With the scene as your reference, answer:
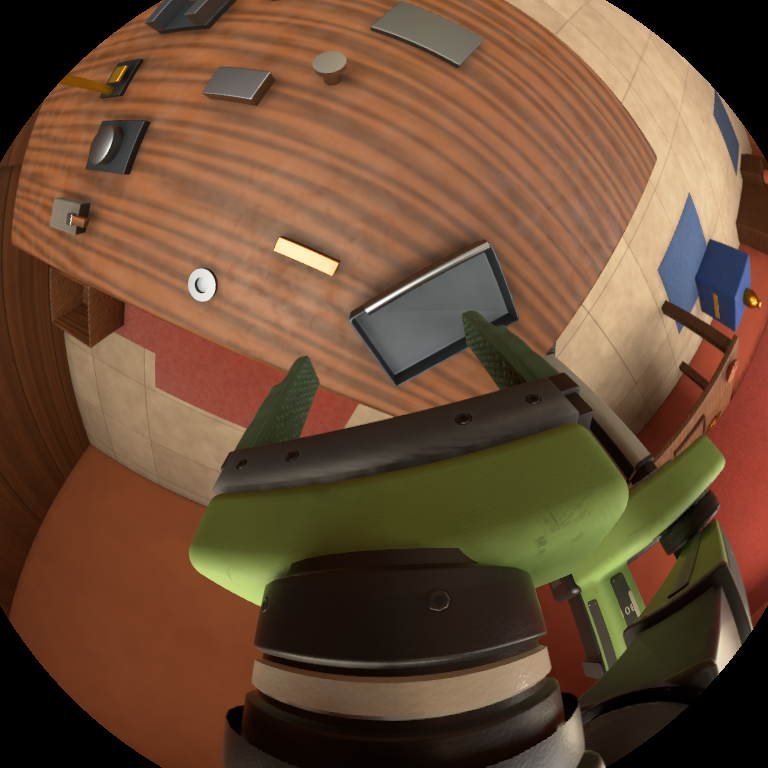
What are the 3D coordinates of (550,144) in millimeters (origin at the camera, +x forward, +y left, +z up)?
(232, -255, 366)

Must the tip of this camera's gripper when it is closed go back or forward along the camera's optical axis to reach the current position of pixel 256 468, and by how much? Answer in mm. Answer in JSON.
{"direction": "back", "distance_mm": 110}

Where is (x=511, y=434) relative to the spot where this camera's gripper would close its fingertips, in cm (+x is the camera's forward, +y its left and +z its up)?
(-12.6, -2.8, -3.7)

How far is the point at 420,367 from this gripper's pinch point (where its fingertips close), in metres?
0.232

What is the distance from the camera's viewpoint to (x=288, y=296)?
352 millimetres

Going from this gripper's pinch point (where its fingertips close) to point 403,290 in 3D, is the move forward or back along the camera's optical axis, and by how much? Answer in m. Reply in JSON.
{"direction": "forward", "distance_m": 0.130}

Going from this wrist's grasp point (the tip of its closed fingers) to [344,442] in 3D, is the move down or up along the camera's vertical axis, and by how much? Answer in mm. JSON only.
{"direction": "down", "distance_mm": 41}

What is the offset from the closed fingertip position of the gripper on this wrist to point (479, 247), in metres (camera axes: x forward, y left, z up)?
(0.104, -0.117, 0.145)

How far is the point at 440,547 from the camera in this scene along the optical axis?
4.0 cm

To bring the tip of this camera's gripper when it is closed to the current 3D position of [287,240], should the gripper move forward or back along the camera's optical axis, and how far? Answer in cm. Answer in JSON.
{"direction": "forward", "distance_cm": 10.7}

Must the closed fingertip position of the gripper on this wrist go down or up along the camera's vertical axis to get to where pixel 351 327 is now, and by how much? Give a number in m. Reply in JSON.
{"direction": "up", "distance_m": 0.059}

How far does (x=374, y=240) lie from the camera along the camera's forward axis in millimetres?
321

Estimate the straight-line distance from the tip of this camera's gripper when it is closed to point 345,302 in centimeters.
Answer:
21.1

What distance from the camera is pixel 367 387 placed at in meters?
0.448

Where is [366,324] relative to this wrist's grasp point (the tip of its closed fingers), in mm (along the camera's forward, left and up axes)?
(199, 28, 62)

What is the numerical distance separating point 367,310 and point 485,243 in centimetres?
17.4

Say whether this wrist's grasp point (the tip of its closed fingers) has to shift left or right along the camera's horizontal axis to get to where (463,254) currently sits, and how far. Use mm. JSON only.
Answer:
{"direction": "right", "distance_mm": 96}

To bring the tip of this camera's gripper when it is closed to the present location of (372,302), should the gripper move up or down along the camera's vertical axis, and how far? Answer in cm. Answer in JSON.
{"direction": "up", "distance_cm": 7.7}
